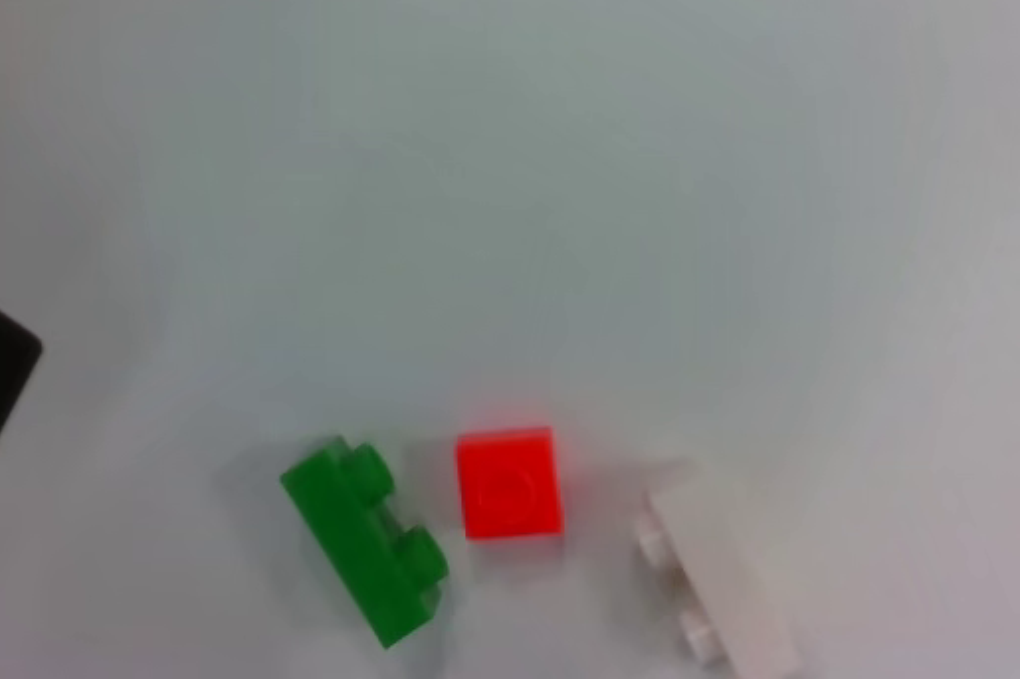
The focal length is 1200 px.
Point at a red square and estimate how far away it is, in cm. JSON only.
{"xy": [511, 499], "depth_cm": 19.3}
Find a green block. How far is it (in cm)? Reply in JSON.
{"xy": [393, 569], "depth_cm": 19.0}
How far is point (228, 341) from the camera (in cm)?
20.8
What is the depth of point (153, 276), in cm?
21.1
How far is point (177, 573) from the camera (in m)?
0.209
